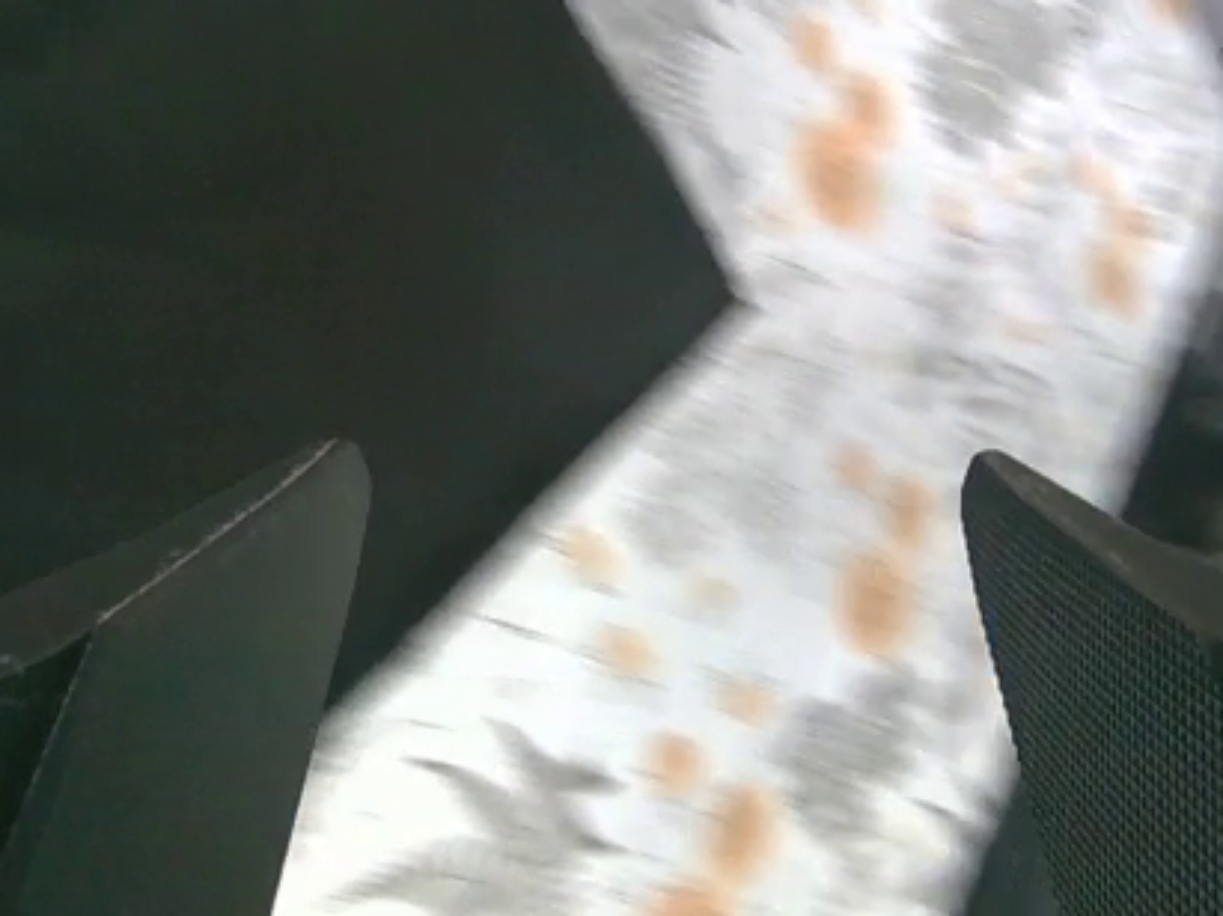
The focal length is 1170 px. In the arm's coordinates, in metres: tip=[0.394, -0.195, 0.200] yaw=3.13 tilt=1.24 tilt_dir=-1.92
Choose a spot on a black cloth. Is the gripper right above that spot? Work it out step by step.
Black cloth: pixel (227, 159)
Spot straight below the gripper: (125, 529)
Offset right in the picture: about 0.016 m
Offset up in the picture: about 0.098 m
Picture right, in the arm's axes = (cos(yaw), sin(yaw)) = (cos(3.13), sin(3.13)) = (-1.000, 0.012)
Picture up, in the arm's axes = (-sin(yaw), cos(yaw)) = (-0.012, -1.000)
Move = offset right * picture right + offset up * picture up = 0.016 * (-1.000, 0.012) + 0.098 * (-0.012, -1.000) = (-0.017, -0.098) m
Target = tip + move = (0.394, -0.195) + (-0.017, -0.098) = (0.377, -0.293) m
Length of the move = sqrt((-0.017)^2 + (-0.098)^2) = 0.099 m
Lined up (within 0.02 m)? 0.099 >= 0.02, so no
